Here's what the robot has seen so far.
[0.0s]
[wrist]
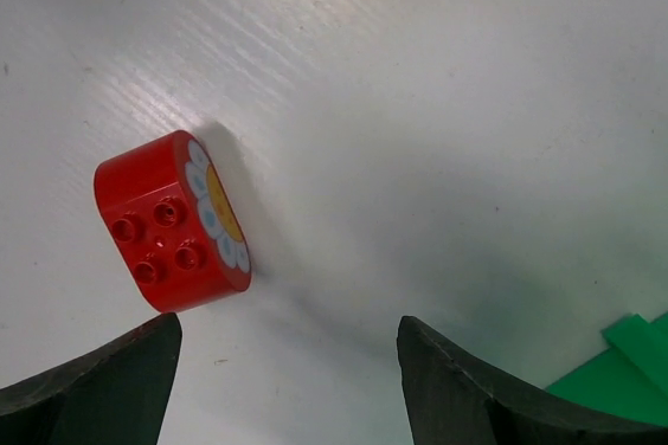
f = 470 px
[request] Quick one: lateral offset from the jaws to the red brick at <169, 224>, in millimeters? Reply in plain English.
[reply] Taken left-right from the claw, the red brick at <169, 224> is located 38 mm left.
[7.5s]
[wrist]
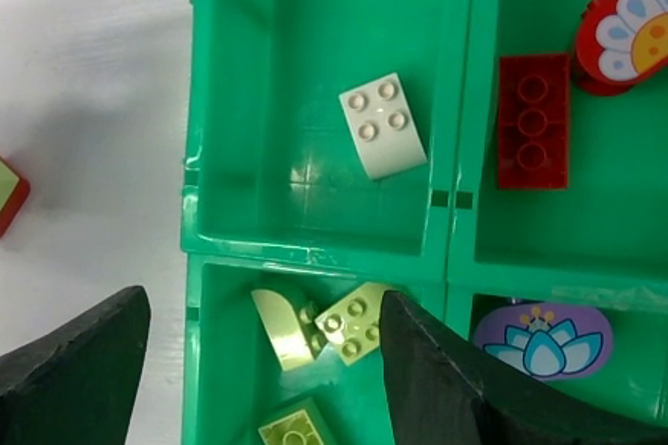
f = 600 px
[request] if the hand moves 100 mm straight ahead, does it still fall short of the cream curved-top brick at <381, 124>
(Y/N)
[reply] Y
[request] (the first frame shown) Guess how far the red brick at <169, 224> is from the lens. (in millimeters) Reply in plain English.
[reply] From the look of it, the red brick at <169, 224> is 152 mm from the camera.
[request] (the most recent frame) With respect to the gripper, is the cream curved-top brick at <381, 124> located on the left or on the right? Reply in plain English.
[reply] To line up with the cream curved-top brick at <381, 124>, the gripper must shift right.
